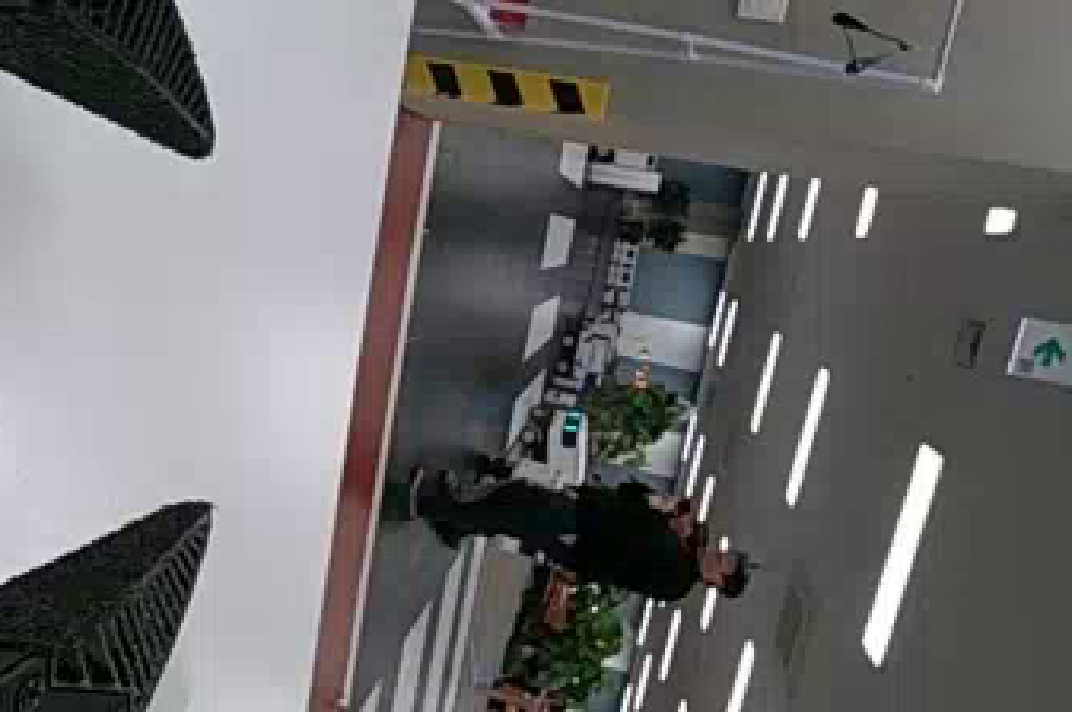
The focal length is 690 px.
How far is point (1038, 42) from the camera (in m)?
1.694
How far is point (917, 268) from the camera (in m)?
4.482
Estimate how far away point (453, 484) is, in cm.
489.6
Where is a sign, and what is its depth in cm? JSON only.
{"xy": [1051, 351], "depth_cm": 255.1}
